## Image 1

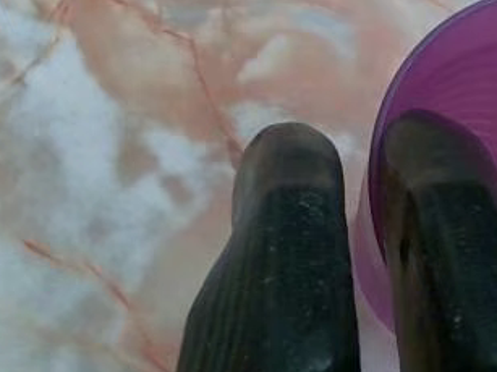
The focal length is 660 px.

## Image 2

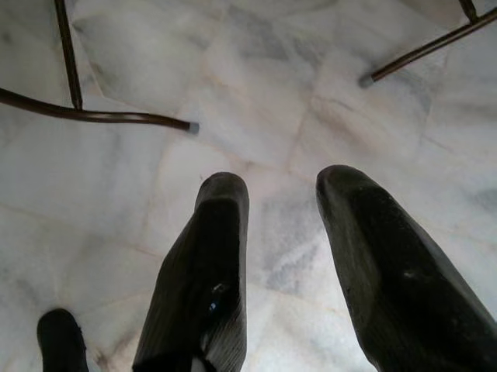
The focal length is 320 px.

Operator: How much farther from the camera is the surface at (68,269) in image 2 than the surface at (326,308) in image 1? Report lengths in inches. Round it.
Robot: 23 inches.
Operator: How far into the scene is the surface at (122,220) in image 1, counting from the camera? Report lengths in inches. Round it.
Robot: 8 inches.
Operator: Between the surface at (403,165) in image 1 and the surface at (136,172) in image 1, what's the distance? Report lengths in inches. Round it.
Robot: 5 inches.
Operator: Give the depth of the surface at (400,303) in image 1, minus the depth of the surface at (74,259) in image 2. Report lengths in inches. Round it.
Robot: -22 inches.
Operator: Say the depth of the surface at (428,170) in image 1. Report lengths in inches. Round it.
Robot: 3 inches.
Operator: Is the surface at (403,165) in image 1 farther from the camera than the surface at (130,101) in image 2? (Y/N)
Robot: N.
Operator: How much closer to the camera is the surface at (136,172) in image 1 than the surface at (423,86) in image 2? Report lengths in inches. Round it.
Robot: 24 inches.
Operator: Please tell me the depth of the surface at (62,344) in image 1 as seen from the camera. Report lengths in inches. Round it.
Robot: 7 inches.
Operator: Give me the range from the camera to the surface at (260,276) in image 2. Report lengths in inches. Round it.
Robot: 26 inches.
